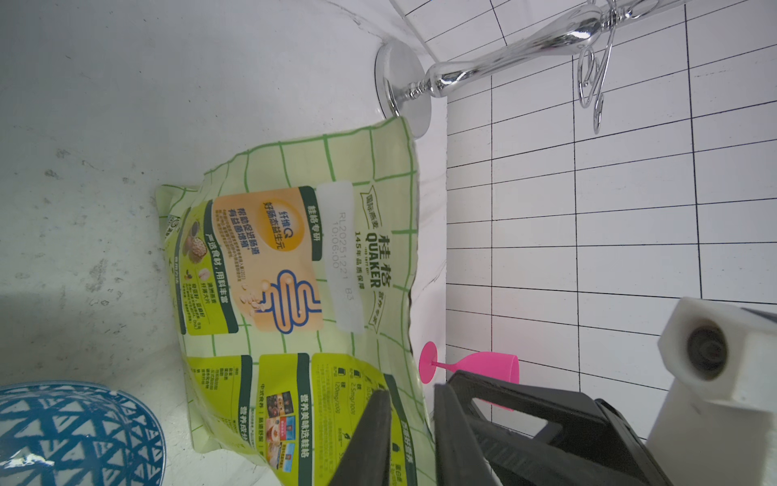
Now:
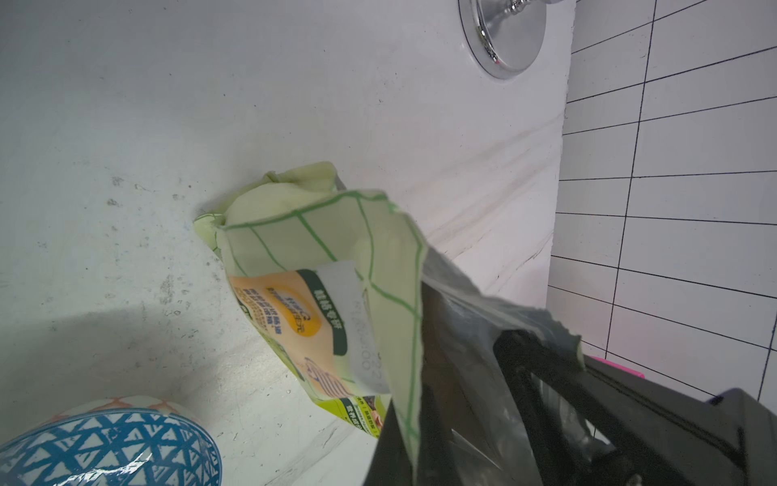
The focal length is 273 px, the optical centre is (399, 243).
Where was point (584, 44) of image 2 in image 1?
[454, 131]
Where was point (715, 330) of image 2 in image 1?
[552, 322]
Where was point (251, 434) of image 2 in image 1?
[170, 459]
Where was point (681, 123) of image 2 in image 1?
[514, 185]
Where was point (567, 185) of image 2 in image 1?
[452, 227]
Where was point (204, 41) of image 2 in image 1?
[178, 56]
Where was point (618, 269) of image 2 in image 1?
[492, 287]
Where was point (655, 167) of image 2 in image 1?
[505, 213]
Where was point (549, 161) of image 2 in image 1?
[439, 206]
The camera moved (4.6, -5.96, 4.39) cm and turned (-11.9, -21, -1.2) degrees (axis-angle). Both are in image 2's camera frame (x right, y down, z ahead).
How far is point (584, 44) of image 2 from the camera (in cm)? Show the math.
Same point in image 1: (454, 131)
Lens distortion: small, but non-square pixels can throw off triangulation
Depth by eye ~ 46.1 cm
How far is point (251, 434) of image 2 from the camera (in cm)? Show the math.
Same point in image 1: (170, 459)
Lens distortion: small, but non-square pixels can throw off triangulation
Depth by eye ~ 24.5 cm
